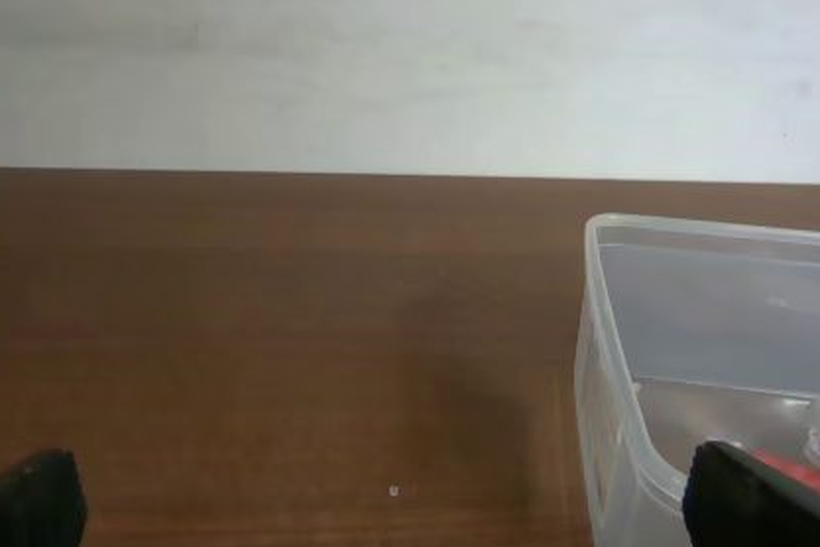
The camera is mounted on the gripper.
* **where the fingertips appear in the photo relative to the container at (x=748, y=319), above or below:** below
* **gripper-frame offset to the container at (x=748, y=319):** 0.195 metres to the right; 0.112 metres down; 0.224 metres forward
